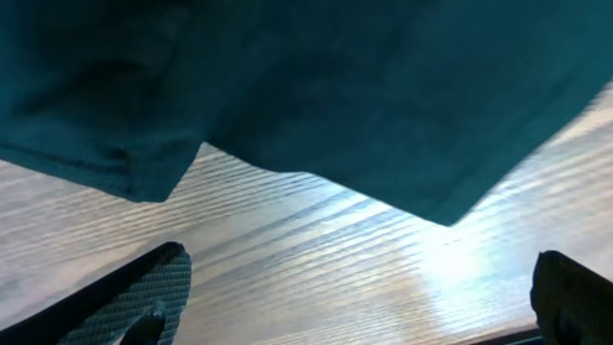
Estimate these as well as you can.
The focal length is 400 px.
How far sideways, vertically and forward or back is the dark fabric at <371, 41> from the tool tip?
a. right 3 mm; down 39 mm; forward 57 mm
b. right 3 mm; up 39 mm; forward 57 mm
b
